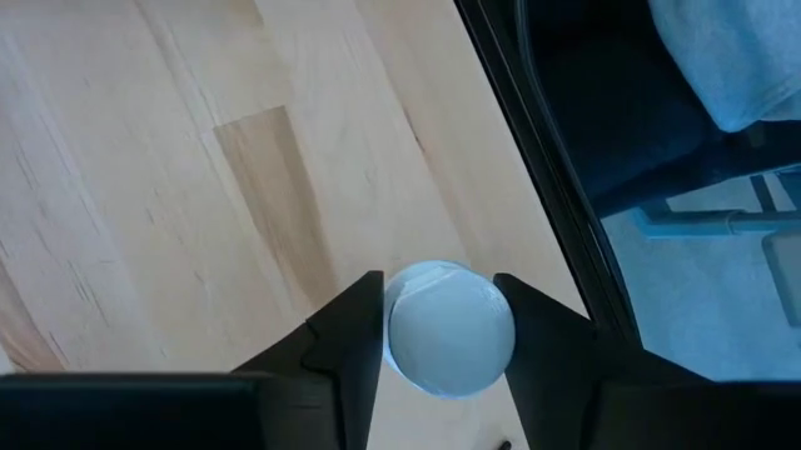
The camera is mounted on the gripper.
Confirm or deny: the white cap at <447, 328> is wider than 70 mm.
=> no
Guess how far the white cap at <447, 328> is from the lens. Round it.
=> approximately 9 cm
